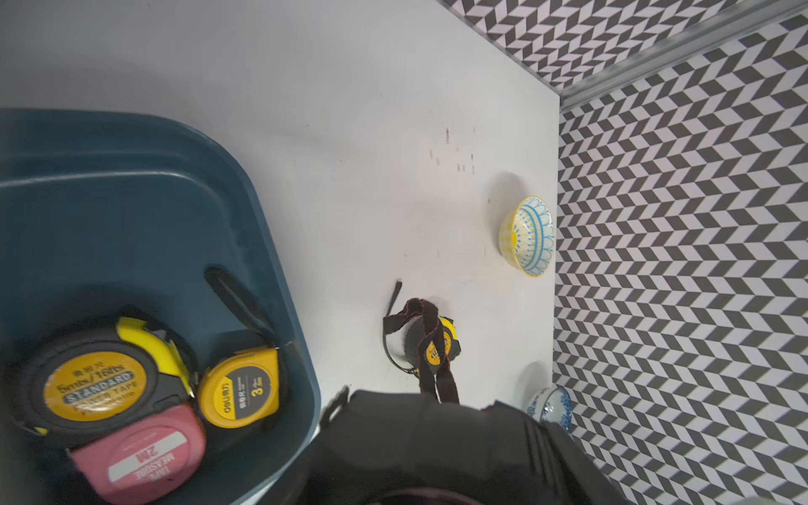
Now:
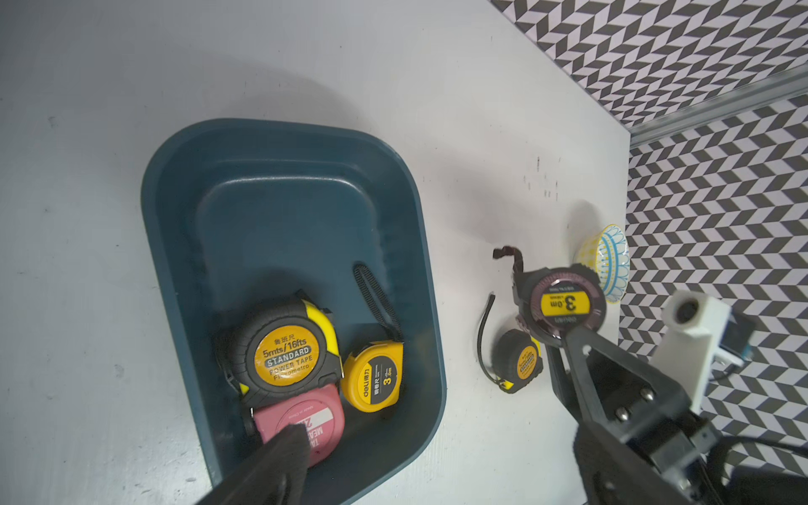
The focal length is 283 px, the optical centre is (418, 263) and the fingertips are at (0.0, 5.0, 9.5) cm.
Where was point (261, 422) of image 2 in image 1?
[82, 461]
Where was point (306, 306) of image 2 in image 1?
[119, 327]
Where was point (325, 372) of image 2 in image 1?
[162, 395]
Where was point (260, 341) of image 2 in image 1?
[49, 376]
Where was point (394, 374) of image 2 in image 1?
[267, 383]
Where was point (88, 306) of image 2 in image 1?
out of view
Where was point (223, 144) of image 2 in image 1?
out of view
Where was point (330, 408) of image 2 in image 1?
[182, 431]
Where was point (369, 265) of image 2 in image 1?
[228, 267]
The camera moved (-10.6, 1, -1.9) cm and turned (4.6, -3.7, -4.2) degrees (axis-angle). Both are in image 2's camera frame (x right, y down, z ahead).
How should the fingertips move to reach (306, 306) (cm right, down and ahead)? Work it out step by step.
In image 1: (119, 327)
Lens distortion: small
With the camera's turn undone = (119, 327) rotated by (-4.6, 3.7, 4.2) degrees = (146, 326)
Disparity in x = 146 − 306 = -160 px
Pixels from centre = 146 − 418 = -272 px
Depth = (focal length × move right − pixels from centre × move ahead) ÷ disparity = (283 × (-10.6) − (-272) × (-1.9)) ÷ (-160) = (-2999.8 − 516.8) ÷ (-160) = -3516.6 ÷ (-160) = 22.0 cm
Right of the camera = (x − centre x) × depth ÷ focal length = (306 − 418) × 22.0 ÷ 283 = -8.7 cm
Down from the camera = (y − centre y) × depth ÷ focal length = (306 − 263) × 22.0 ÷ 283 = 3.3 cm
Offset = (right, down, depth) − fingertips = (-8.7, 3.3, 22.0) − (0.0, 5.0, 9.5) = (-8.7, -1.7, 12.5) cm
Between the fingers? no
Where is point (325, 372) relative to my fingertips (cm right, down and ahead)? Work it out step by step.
In image 1: (162, 395)
Lens distortion: small
With the camera's turn undone = (162, 395) rotated by (-4.6, 3.7, 4.2) degrees = (175, 397)
Disparity in x = 175 − 325 = -150 px
Pixels from centre = 175 − 418 = -243 px
Depth = (focal length × move right − pixels from centre × move ahead) ÷ disparity = (283 × (-10.6) − (-243) × (-1.9)) ÷ (-150) = (-2999.8 − 461.7) ÷ (-150) = -3461.5 ÷ (-150) = 23.1 cm
Right of the camera ≈ -7.6 cm
Down from the camera ≈ 8.4 cm
Offset = (right, down, depth) − fingertips = (-7.6, 8.4, 23.1) − (0.0, 5.0, 9.5) = (-7.6, 3.4, 13.6) cm
Between the fingers? no
